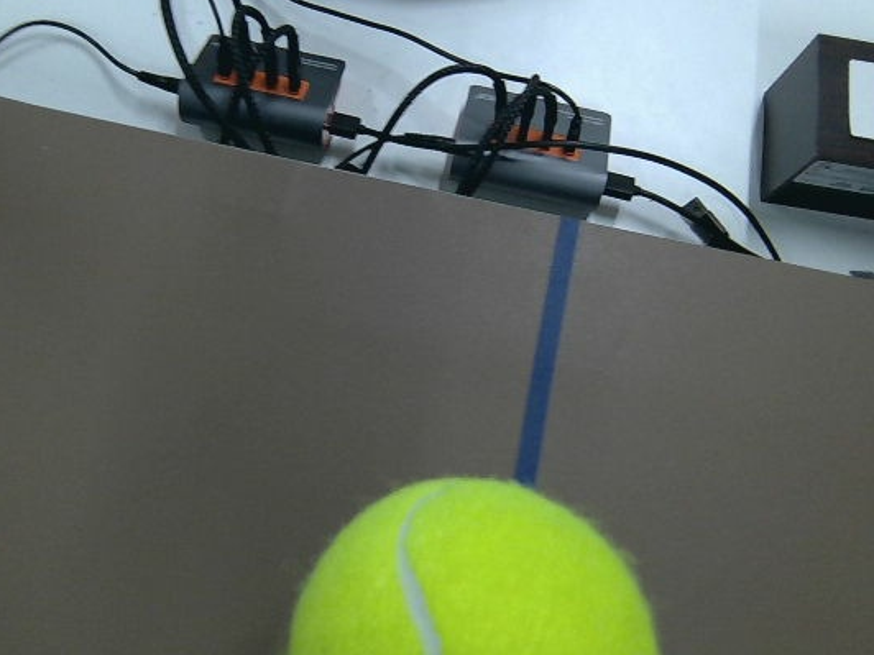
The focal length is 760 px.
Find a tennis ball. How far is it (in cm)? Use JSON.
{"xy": [462, 580], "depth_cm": 13.1}
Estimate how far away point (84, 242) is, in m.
0.370
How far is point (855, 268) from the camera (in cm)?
47.5
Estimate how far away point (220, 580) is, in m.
0.331
